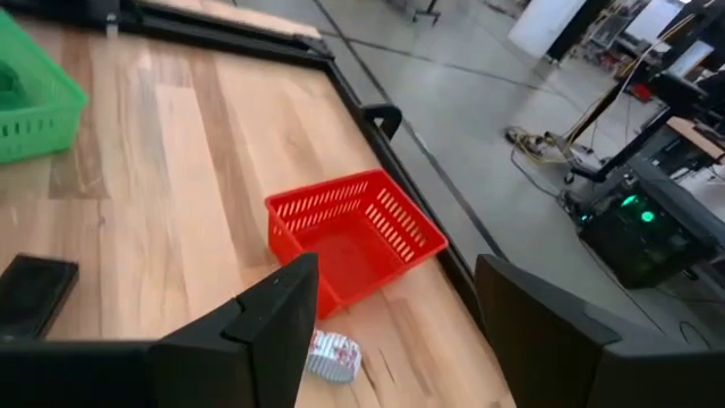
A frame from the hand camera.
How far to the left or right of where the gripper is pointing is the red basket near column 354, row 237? left 20 mm
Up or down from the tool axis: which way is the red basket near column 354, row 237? down
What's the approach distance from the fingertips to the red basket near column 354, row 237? 266 mm
